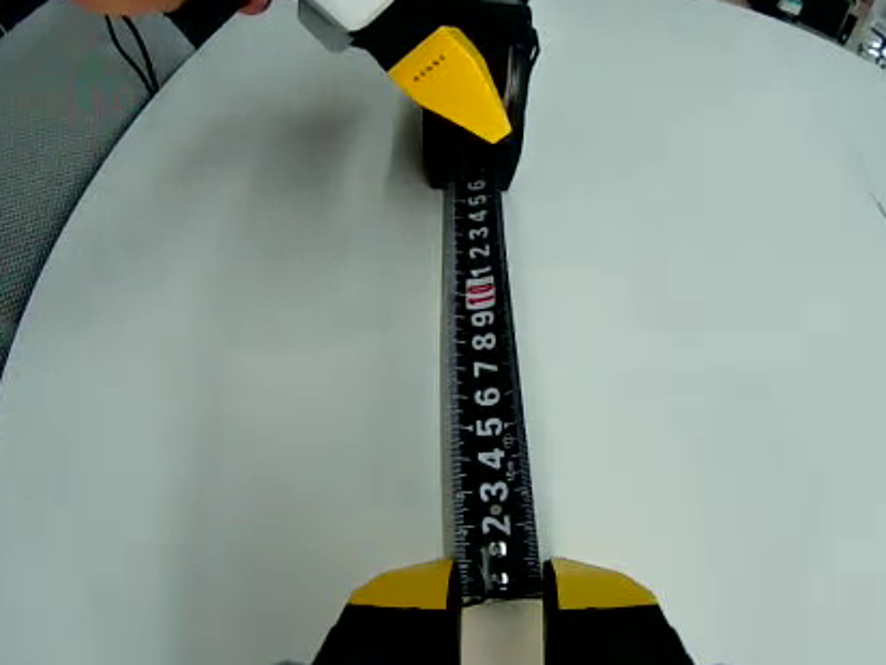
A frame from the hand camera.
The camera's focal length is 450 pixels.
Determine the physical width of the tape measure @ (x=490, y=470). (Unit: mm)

That'd be about 22 millimetres.

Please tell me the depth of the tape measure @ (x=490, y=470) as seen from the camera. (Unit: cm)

The tape measure @ (x=490, y=470) sits about 12.3 centimetres away.

